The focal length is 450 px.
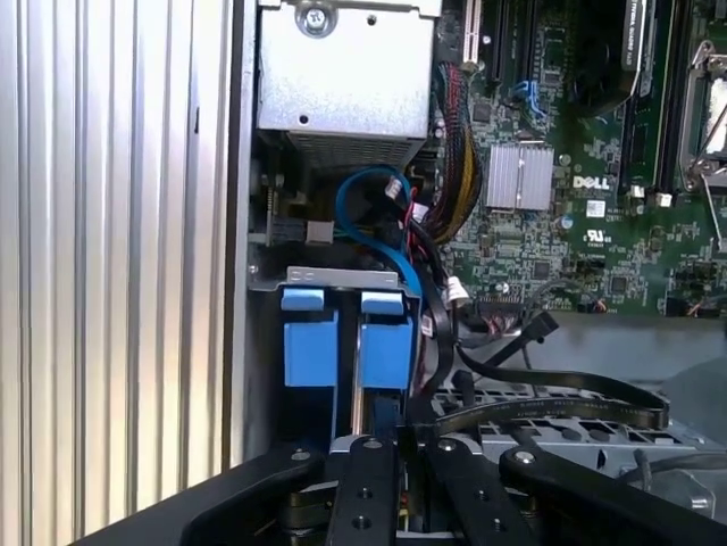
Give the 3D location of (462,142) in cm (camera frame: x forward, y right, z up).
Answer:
(23.0, 5.1, 6.9)

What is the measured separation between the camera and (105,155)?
0.318 m

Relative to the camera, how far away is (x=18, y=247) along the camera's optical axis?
321 millimetres

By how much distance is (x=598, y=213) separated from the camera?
0.314 m

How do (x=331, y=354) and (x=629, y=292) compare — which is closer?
(x=331, y=354)

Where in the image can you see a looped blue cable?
(364, 212)

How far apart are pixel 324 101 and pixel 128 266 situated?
23.3cm

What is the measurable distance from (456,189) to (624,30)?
4.77 inches

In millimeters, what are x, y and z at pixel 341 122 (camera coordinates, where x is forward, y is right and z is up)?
(163, -8, 56)

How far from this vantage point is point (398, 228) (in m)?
0.242

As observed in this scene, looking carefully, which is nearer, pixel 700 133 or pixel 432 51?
pixel 432 51

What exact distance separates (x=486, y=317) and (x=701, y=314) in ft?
0.522

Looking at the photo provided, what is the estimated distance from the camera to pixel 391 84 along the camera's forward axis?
16.2cm

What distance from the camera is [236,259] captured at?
163 mm

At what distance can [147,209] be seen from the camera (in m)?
0.322

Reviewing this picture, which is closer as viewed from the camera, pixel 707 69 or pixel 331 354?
pixel 331 354

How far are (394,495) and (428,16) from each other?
15.5 centimetres

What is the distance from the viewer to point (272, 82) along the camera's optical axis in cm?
16.1
